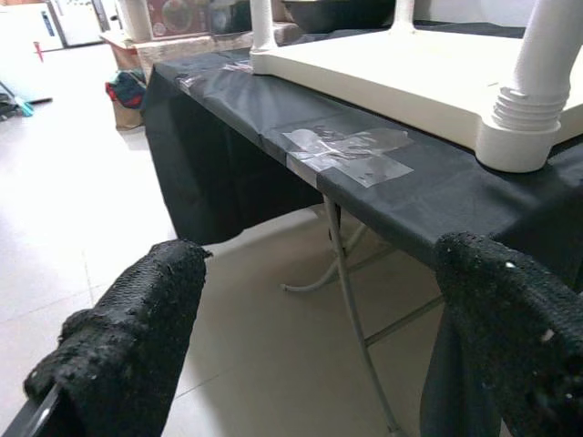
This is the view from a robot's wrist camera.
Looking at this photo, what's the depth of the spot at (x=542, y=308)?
6.5 centimetres

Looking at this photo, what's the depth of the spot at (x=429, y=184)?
29.6 centimetres

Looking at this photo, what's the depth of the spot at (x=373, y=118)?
43.6 centimetres

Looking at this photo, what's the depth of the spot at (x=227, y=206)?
104.4 centimetres

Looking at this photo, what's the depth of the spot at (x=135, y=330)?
6.3 centimetres

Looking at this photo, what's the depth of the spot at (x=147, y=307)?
6.8 centimetres

